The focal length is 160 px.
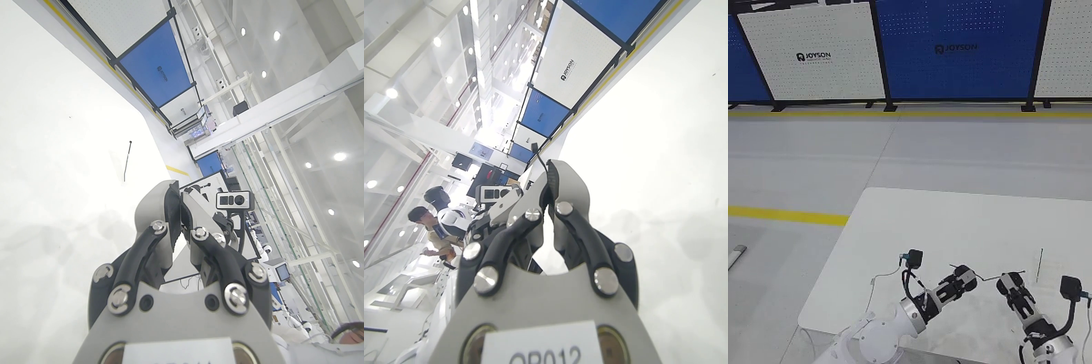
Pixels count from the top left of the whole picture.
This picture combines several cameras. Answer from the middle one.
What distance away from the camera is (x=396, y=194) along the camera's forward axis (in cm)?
470.5

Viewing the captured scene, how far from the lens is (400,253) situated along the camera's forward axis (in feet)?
16.80

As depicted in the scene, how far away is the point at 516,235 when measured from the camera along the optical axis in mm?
82

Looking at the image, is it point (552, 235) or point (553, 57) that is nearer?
point (552, 235)

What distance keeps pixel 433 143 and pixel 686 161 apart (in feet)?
15.11

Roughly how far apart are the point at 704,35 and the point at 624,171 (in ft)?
0.82

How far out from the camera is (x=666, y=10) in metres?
1.33

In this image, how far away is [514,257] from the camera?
0.08m

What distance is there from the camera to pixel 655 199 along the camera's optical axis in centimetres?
20.0

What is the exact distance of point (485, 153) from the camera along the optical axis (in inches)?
163.19

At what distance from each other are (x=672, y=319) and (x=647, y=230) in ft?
0.28

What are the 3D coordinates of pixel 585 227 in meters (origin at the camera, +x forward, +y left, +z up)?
(0.080, -0.021, -0.023)

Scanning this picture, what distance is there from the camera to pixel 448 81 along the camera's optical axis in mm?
4143

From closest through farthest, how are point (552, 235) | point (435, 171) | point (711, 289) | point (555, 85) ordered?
point (711, 289), point (552, 235), point (555, 85), point (435, 171)

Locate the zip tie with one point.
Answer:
(536, 151)

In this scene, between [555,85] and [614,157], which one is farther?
[555,85]

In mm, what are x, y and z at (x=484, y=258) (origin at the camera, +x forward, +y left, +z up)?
(72, 26, -33)

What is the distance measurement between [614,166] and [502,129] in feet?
19.14
